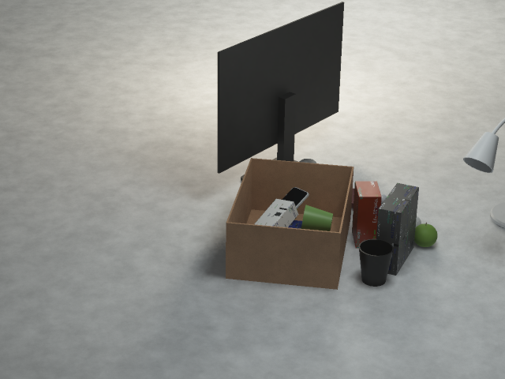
**the depth at the cup at (316,219)? I need it in cm. Reply in plain English.**
Roughly 312 centimetres from the viewpoint.

**The box at (278,214): less than 130 centimetres from camera? Answer yes or no.**
no

**Give the 3D distance separating the box at (278,214) and the cup at (316,219). I need it in cm. Reply in plain English.**
~11 centimetres

**What's the range from the camera to the surface at (487,117)? I need it in cm. Reply in plain English.**
Somewhere near 407 centimetres.

**Tell me the distance from the camera to the surface at (328,270). I need it in cm. Reply in plain English.**
I'd say 301 centimetres.

**camera to the surface at (166,24) distance pls
I need it in cm. Reply in plain English.**
About 492 centimetres from the camera.

**Which is at less depth: the surface at (317,69) or the surface at (381,235)? Reply in plain English.**
The surface at (381,235).

